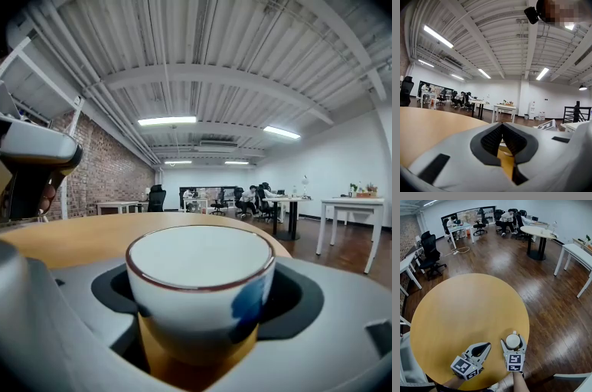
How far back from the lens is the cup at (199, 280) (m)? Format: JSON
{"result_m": 0.07}
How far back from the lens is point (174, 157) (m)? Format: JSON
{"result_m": 4.53}
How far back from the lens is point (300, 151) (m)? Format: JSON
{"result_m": 2.60}
